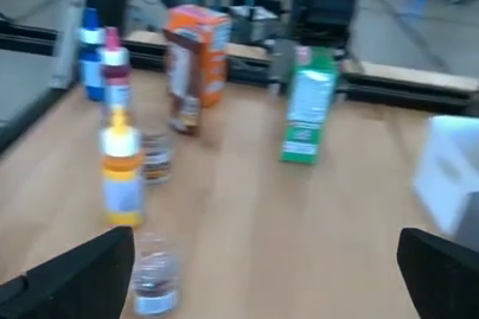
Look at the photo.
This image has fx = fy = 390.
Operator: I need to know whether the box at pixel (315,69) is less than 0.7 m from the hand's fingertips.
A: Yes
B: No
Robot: A
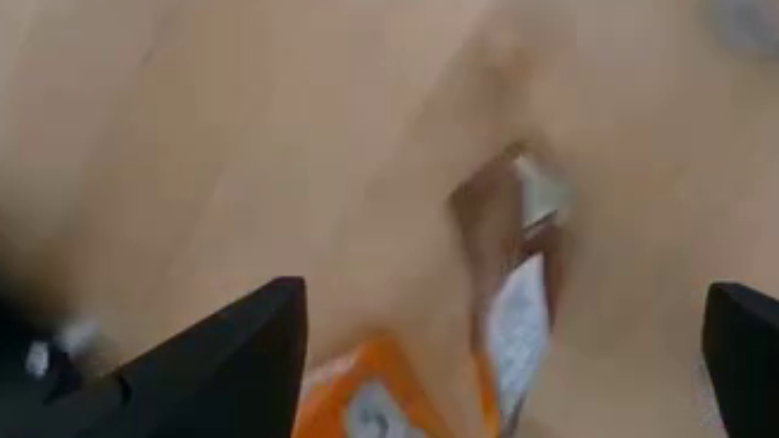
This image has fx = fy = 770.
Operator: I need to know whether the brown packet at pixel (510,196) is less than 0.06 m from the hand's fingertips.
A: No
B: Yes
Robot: A
